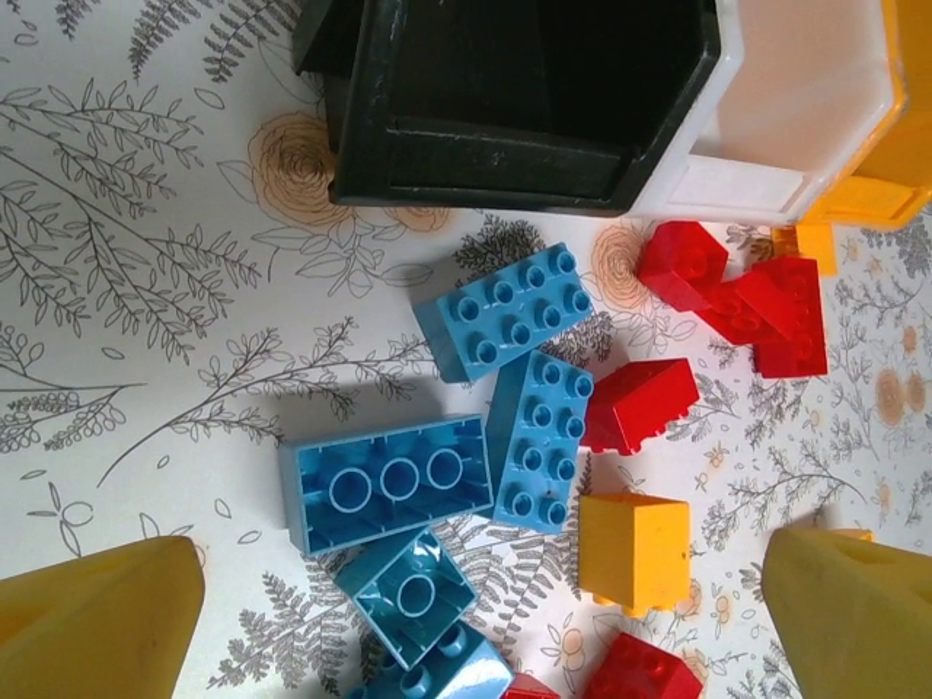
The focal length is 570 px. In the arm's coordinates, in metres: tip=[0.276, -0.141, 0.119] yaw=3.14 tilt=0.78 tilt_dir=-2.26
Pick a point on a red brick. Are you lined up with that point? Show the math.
Red brick: pixel (641, 408)
Spot straight below the gripper: (323, 500)
Gap right in the image: about 0.121 m
Gap up in the image: about 0.026 m
Image right, in the arm's axes = (cos(yaw), sin(yaw)) = (cos(3.14), sin(3.14)) = (-1.000, 0.002)
Image up, in the arm's axes = (-sin(yaw), cos(yaw)) = (-0.002, -1.000)
Move = gap right * image right + gap up * image up = 0.121 * (-1.000, 0.002) + 0.026 * (-0.002, -1.000) = (-0.121, -0.026) m
Goal = tip + move = (0.276, -0.141) + (-0.121, -0.026) = (0.155, -0.167) m
Length of the move = sqrt((-0.121)^2 + (-0.026)^2) = 0.124 m
Lined up (within 0.02 m)? 0.124 >= 0.02, so no
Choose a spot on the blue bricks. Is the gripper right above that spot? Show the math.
Blue bricks: pixel (385, 481)
Spot straight below the gripper: (323, 500)
Gap right in the image: about 0.021 m
Gap up in the image: about 0.004 m
Image right, in the arm's axes = (cos(yaw), sin(yaw)) = (cos(3.14), sin(3.14)) = (-1.000, 0.002)
Image up, in the arm's axes = (-sin(yaw), cos(yaw)) = (-0.002, -1.000)
Move = gap right * image right + gap up * image up = 0.021 * (-1.000, 0.002) + 0.004 * (-0.002, -1.000) = (-0.021, -0.004) m
Goal = tip + move = (0.276, -0.141) + (-0.021, -0.004) = (0.255, -0.145) m
Length of the move = sqrt((-0.021)^2 + (-0.004)^2) = 0.021 m
Lined up (within 0.02 m)? 0.021 >= 0.02, so no
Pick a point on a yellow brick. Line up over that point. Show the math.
Yellow brick: pixel (635, 551)
Spot straight below the gripper: (323, 500)
Gap right in the image: about 0.116 m
Gap up in the image: about -0.028 m
Image right, in the arm's axes = (cos(yaw), sin(yaw)) = (cos(3.14), sin(3.14)) = (-1.000, 0.002)
Image up, in the arm's axes = (-sin(yaw), cos(yaw)) = (-0.002, -1.000)
Move = gap right * image right + gap up * image up = 0.116 * (-1.000, 0.002) + (-0.028) * (-0.002, -1.000) = (-0.116, 0.028) m
Goal = tip + move = (0.276, -0.141) + (-0.116, 0.028) = (0.160, -0.113) m
Length of the move = sqrt((-0.116)^2 + 0.028^2) = 0.119 m
Lined up before moving (within 0.02 m)? 0.119 >= 0.02, so no
